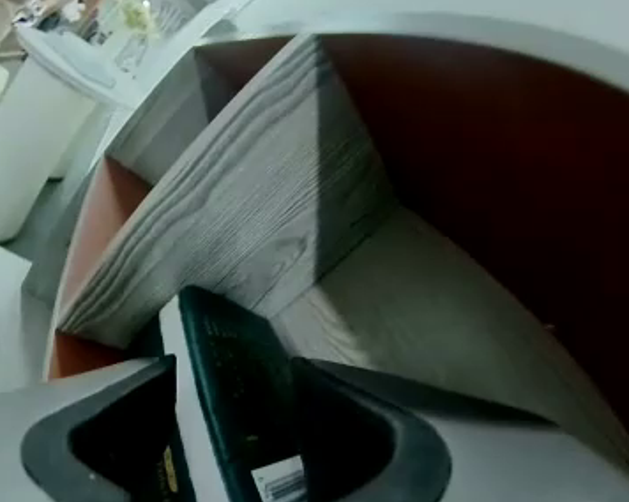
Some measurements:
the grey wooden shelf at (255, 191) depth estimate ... 0.13 m
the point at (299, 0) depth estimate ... 0.57 m
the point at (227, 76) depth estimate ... 0.31 m
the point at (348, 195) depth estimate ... 0.17 m
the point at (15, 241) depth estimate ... 0.69 m
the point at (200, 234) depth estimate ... 0.13 m
